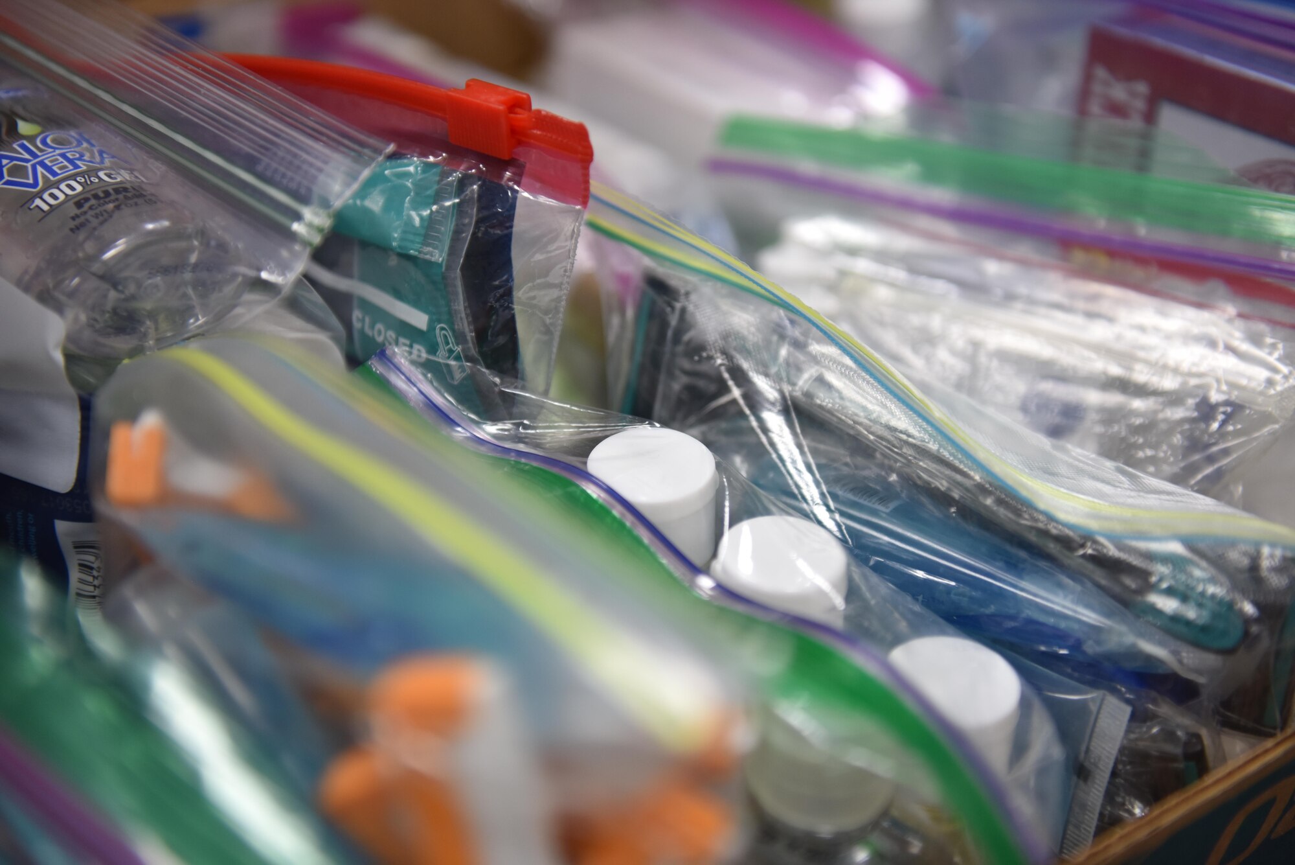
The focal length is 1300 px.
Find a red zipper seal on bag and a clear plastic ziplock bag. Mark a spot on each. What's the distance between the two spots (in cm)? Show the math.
Red zipper seal on bag: at (458, 116), depth ≈ 35.2 cm
Clear plastic ziplock bag: at (803, 584), depth ≈ 29.1 cm
Difference across the image ≈ 14.8 cm
Depth difference = 35.2 − 29.1 = 6.1 cm
Total distance = √(difference across the image² + depth difference²) = √(14.8² + 6.1²) = 16.0 cm
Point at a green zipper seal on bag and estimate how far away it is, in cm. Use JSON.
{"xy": [469, 553], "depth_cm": 24.9}
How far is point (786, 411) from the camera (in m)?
0.364
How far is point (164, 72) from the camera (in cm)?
37.7
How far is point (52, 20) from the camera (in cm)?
40.2
